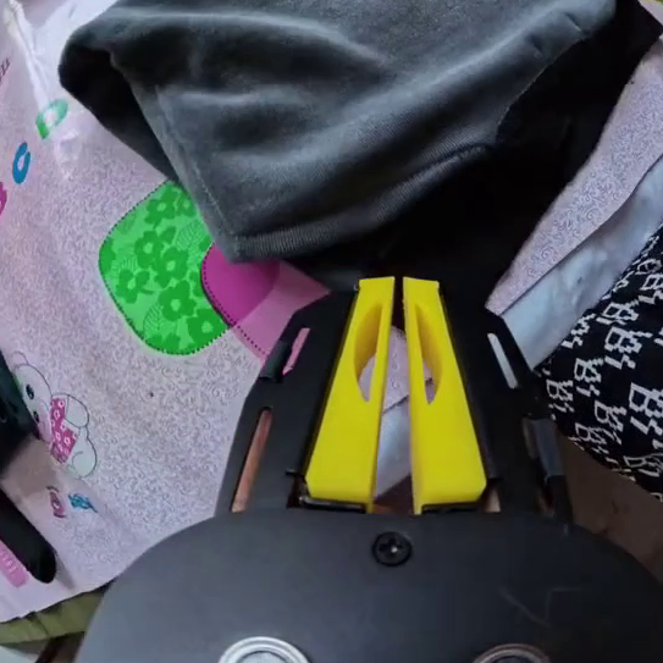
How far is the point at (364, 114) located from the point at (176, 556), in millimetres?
240 mm

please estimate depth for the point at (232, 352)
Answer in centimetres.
26.1 cm

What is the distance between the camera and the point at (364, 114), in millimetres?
199 mm

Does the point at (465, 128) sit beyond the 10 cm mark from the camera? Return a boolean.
true

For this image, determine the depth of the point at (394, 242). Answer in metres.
0.235 m

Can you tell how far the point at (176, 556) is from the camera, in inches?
2.1 in

